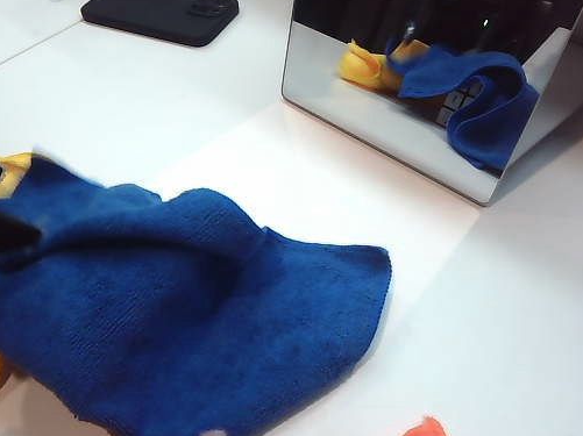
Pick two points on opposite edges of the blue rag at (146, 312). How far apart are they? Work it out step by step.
Actual size ≈ 13.1 cm
Endpoints: (107, 428), (188, 191)
Size in pixels = √((188 - 107)² + (428 - 191)²) = 250 px
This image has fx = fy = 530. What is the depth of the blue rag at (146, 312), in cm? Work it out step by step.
Depth = focal length × actual size / size in pixels = 530 × 13.1 / 250 = 27.8 cm
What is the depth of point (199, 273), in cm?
29.6
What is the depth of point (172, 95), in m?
0.479
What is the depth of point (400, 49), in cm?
36.8
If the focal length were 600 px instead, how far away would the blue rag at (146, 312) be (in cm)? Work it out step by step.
Depth = focal length × actual size / size in pixels = 600 × 13.1 / 250 = 31.4 cm
